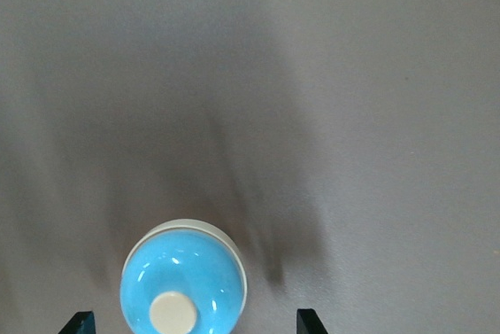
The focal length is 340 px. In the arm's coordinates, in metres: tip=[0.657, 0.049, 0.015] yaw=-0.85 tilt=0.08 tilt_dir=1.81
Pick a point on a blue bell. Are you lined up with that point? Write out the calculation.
Blue bell: pixel (183, 288)
Where the gripper would land: (196, 315)
Gap right in the image ≈ -0.002 m
Gap up in the image ≈ 0.020 m
Image right, in the arm's axes = (cos(yaw), sin(yaw)) = (cos(-0.85), sin(-0.85)) = (0.660, -0.751)
Image up, in the arm's axes = (-sin(yaw), cos(yaw)) = (0.751, 0.660)
Move = gap right · image right + gap up · image up = -0.002 · (0.660, -0.751) + 0.020 · (0.751, 0.660) = (0.014, 0.015) m
Goal = tip + move = (0.657, 0.049) + (0.014, 0.015) = (0.671, 0.064) m
Distance to move = √(0.014² + 0.015²) = 0.021 m
Lined up (within 0.02 m)? 0.021 ≥ 0.02, so no
